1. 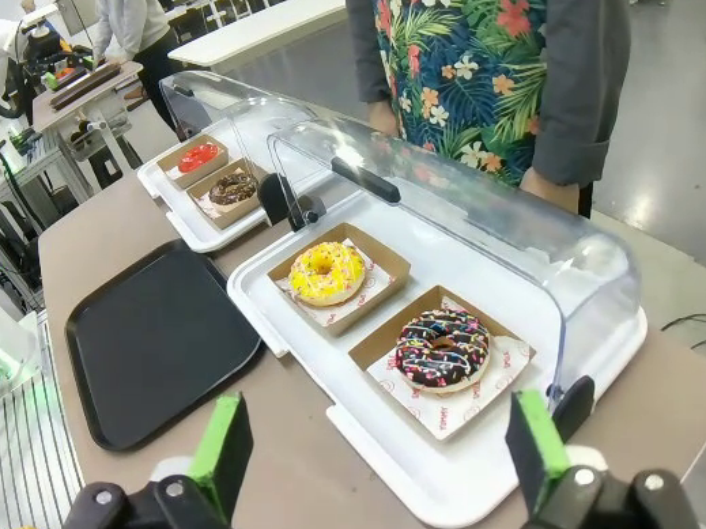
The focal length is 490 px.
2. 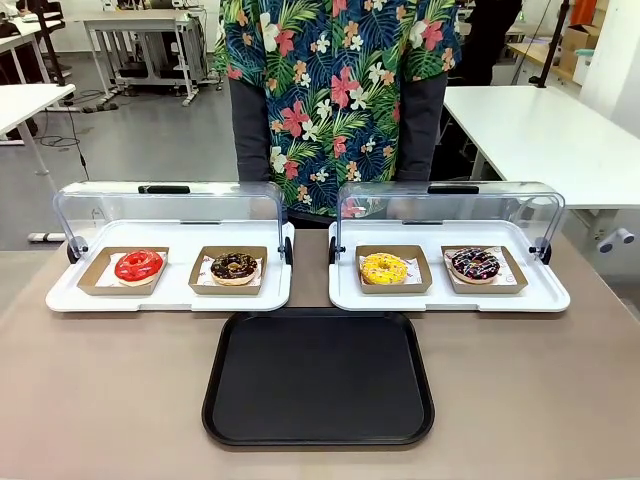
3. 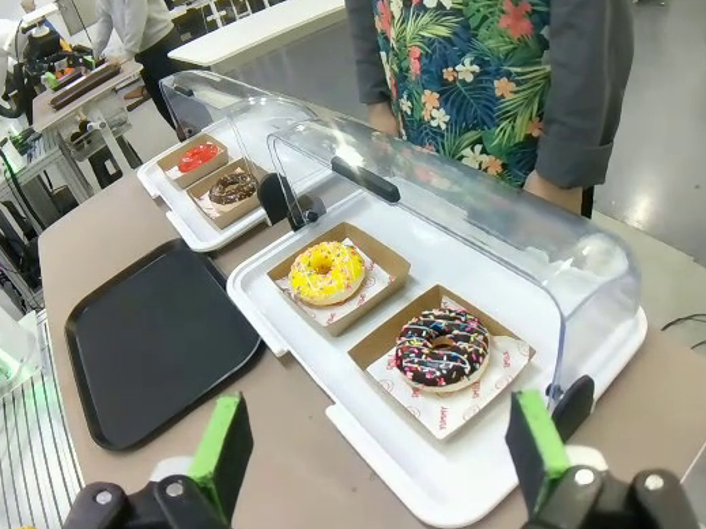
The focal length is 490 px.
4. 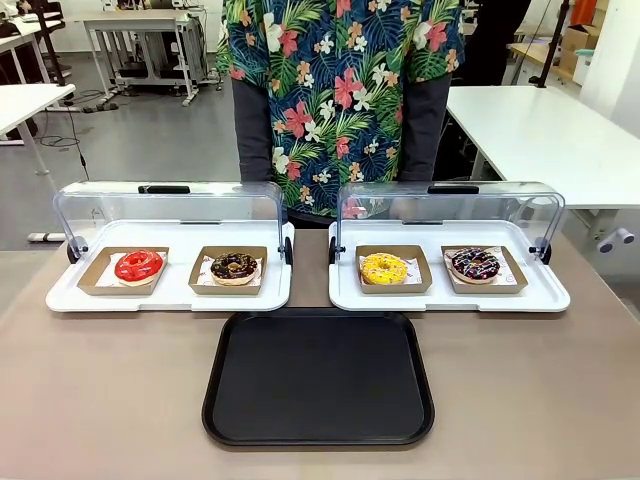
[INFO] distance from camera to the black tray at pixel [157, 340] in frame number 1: 64.2 centimetres.
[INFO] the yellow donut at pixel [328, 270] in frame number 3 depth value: 61.6 centimetres.
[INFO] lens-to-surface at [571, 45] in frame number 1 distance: 47.9 centimetres.
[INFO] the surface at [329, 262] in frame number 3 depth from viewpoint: 61.7 centimetres.
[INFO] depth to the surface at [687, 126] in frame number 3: 201.2 centimetres.
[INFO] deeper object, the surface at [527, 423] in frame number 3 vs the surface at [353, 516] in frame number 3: The surface at [353, 516] in frame number 3.
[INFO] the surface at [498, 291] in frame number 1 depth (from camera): 54.3 centimetres.
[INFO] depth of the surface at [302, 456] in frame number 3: 46.6 centimetres.
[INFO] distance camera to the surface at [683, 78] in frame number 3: 234.1 centimetres.
